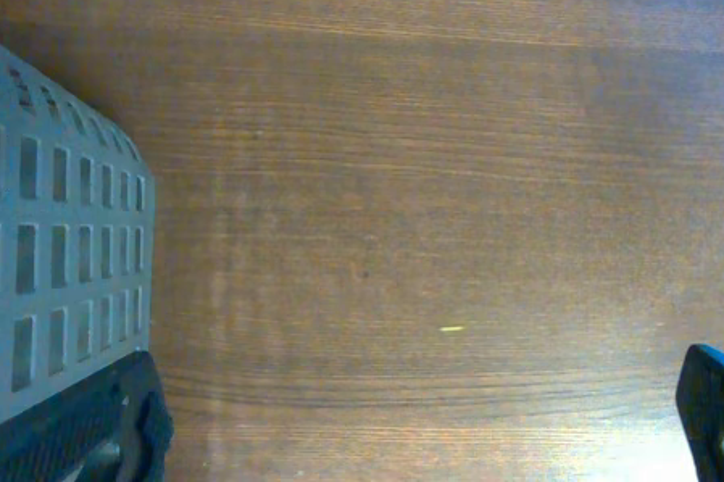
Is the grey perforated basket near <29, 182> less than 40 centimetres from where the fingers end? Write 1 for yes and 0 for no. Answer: 1
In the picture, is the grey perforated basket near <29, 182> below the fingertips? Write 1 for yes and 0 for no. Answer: 0
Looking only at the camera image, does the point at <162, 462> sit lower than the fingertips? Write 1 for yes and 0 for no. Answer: 1
